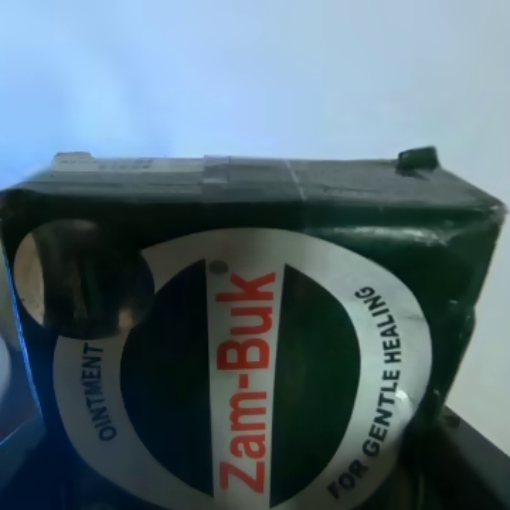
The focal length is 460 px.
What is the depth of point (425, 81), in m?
0.262
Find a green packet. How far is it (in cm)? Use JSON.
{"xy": [247, 291], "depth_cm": 6.3}
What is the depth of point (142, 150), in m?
0.219
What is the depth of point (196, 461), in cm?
7.1
